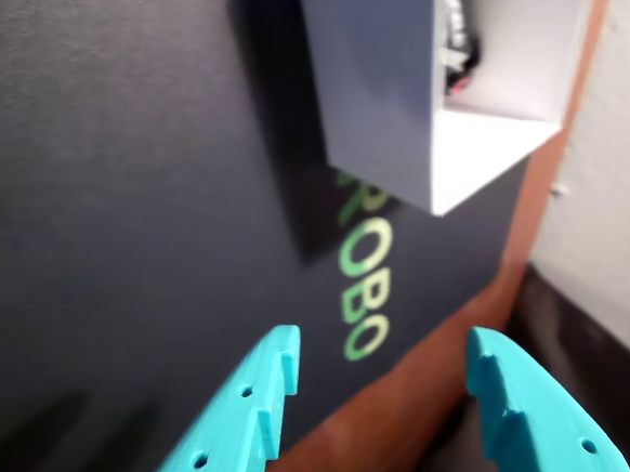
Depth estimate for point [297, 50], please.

17.5 cm

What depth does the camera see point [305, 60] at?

18.0 cm

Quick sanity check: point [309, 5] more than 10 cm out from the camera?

yes

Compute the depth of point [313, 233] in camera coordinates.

22.6 cm

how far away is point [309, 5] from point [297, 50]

1.7 cm

